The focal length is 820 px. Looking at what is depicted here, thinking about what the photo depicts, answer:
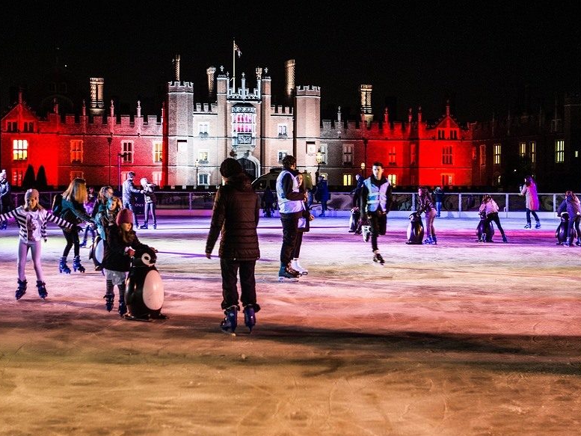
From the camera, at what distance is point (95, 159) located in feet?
192

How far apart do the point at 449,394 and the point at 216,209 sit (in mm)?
2836

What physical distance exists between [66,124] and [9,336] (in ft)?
175

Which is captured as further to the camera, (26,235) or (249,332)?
(26,235)

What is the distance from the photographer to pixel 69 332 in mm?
7392

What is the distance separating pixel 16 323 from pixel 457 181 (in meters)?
58.8

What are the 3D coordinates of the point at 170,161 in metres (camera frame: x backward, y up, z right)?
(-58.56, 4.03, -8.65)

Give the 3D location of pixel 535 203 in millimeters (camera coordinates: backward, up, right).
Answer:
(-24688, 429, 7344)

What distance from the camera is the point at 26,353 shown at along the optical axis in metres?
6.49

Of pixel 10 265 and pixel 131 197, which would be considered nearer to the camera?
pixel 10 265

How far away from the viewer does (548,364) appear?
6.10 m

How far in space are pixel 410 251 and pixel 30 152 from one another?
148 feet

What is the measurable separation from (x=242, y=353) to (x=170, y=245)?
11444 millimetres

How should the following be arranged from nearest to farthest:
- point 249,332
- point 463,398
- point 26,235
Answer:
point 463,398
point 249,332
point 26,235

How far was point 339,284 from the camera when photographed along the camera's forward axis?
10.8 metres

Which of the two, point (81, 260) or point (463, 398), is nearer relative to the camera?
point (463, 398)

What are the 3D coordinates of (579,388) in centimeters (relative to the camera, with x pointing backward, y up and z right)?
(-536, -111, 188)

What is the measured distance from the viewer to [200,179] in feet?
193

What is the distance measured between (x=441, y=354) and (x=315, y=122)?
56.6 metres

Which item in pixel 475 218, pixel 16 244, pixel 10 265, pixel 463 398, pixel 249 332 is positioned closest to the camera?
pixel 463 398

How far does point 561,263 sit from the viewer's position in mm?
13907

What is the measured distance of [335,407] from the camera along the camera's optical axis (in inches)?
193

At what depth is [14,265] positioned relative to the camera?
13.2m
